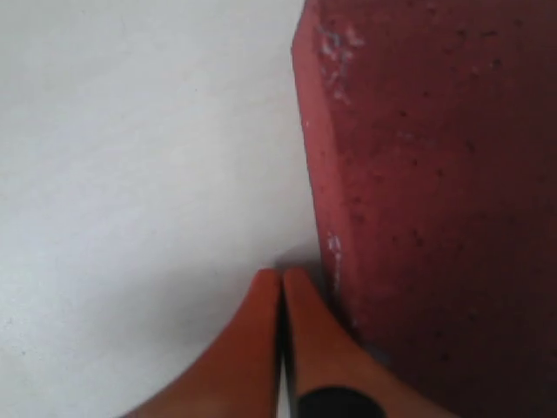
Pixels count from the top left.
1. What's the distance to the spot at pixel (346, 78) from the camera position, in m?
0.085 meters
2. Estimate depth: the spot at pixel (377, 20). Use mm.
83 millimeters
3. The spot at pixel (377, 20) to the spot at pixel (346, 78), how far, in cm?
1.2 centimeters
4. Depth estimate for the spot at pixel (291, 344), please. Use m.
0.085 meters
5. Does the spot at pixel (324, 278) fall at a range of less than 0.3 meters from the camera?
yes
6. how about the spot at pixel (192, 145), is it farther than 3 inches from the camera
yes
